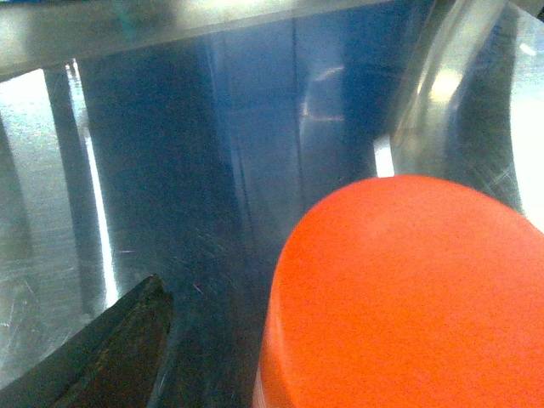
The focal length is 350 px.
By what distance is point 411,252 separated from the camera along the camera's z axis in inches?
2.37

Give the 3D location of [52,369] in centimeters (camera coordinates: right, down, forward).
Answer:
(-4.0, 2.8, 6.1)

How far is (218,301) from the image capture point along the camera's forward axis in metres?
0.122

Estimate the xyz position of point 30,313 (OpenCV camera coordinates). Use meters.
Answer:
(-0.083, 0.034, 0.114)

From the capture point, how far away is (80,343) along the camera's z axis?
0.067m

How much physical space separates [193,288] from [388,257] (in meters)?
0.085

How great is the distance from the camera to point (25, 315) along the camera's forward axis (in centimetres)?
11.4

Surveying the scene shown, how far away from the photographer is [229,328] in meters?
0.115

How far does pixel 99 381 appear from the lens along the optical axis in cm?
6.3

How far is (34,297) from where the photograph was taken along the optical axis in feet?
0.389

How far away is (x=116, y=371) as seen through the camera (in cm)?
6.8

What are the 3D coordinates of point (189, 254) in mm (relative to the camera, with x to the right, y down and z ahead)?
(-35, 17, 135)

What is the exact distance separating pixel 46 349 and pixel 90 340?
0.056 metres

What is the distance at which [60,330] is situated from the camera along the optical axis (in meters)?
0.112

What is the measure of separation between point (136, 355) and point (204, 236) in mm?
69
